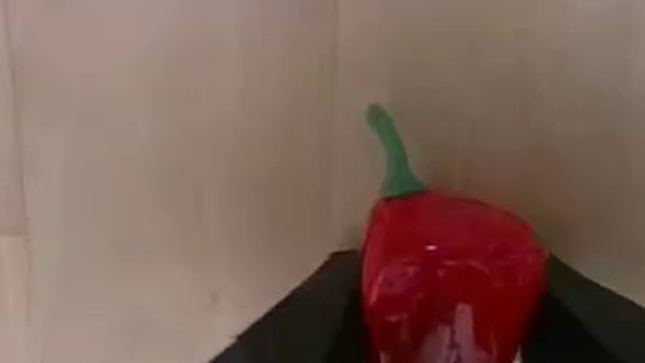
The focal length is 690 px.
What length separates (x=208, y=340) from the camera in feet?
0.37

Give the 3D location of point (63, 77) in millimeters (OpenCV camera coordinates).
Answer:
(-37, -15, 102)

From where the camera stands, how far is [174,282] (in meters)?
0.11

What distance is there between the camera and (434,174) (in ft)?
0.33

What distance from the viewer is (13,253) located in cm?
11.1

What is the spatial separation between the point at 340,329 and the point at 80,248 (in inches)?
1.99

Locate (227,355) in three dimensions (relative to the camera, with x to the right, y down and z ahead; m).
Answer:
(-0.010, 0.018, 0.072)

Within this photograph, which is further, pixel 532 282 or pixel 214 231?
pixel 214 231

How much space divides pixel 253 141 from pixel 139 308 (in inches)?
1.32

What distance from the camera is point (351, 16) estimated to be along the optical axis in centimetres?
9.6

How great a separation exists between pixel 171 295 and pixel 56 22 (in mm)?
44

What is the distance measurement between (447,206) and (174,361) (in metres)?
0.05

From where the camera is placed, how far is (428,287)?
0.08m

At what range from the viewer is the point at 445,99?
0.10 metres

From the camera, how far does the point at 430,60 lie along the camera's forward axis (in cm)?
9.7

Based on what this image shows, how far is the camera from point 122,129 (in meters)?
0.10

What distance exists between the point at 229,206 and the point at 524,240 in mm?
44

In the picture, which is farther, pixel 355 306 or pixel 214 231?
pixel 214 231

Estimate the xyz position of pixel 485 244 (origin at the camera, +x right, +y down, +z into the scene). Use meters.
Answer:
(0.020, 0.008, 0.082)

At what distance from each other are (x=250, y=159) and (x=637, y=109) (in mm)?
57
